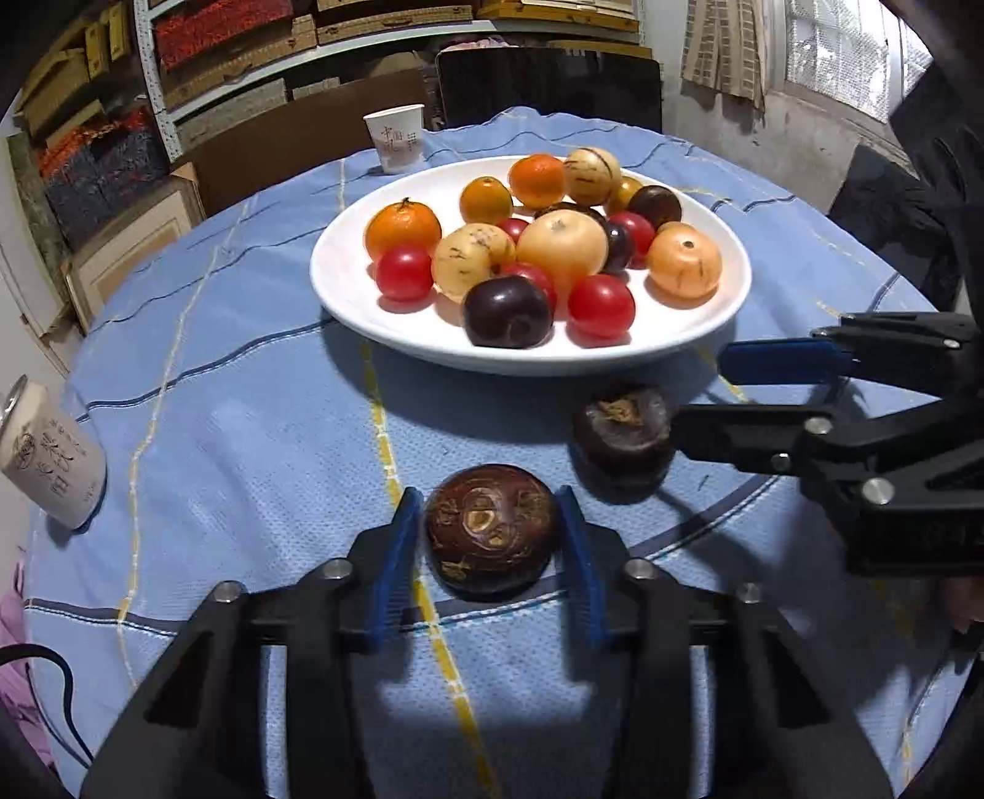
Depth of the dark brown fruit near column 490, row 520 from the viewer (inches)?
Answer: 4.1in or so.
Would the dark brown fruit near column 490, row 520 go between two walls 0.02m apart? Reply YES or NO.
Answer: NO.
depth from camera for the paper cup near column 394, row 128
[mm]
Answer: 344mm or so.
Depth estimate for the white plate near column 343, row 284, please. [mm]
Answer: Depth: 182mm.
